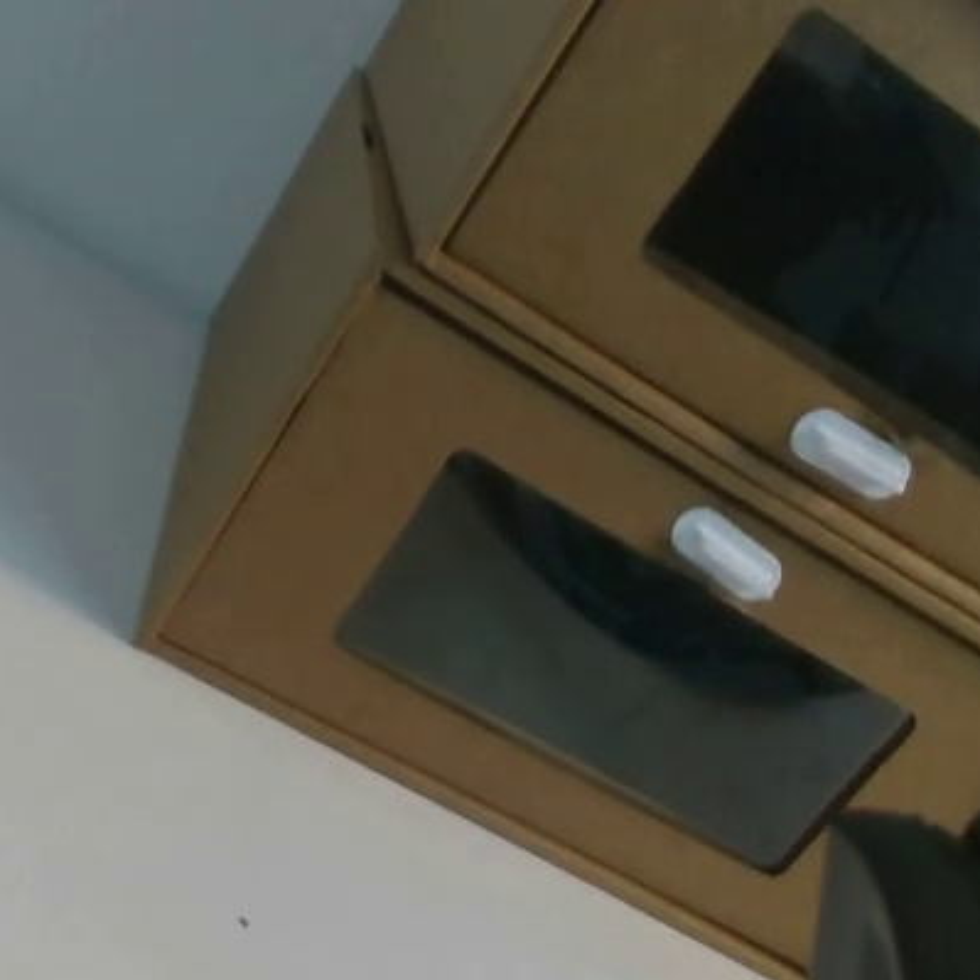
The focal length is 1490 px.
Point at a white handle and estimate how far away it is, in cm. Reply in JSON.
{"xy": [708, 539], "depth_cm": 40.7}
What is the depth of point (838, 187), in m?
0.368
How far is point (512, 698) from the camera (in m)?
0.436
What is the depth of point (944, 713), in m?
0.434
